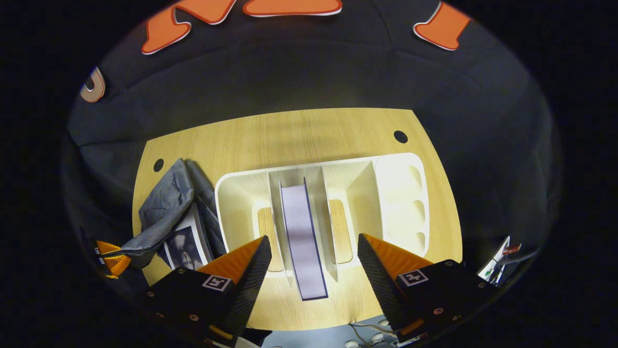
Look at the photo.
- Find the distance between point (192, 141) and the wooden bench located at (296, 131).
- 36.0 centimetres
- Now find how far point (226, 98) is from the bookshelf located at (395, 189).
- 45.8 centimetres
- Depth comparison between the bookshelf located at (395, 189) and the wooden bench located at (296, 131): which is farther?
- the wooden bench
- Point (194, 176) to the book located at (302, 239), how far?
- 39.3 centimetres
